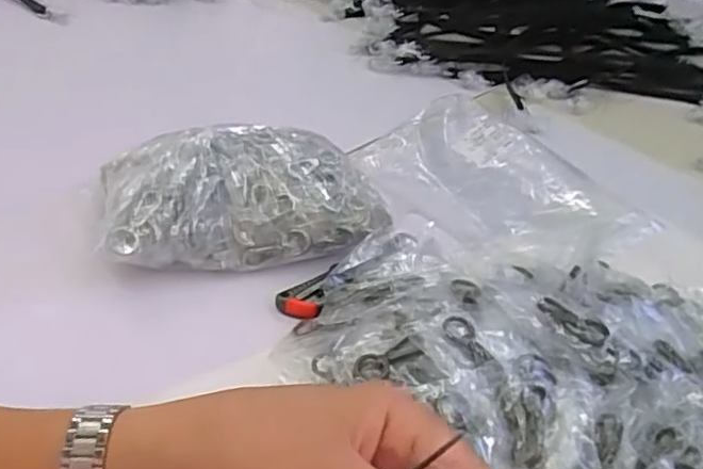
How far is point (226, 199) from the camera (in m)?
0.521
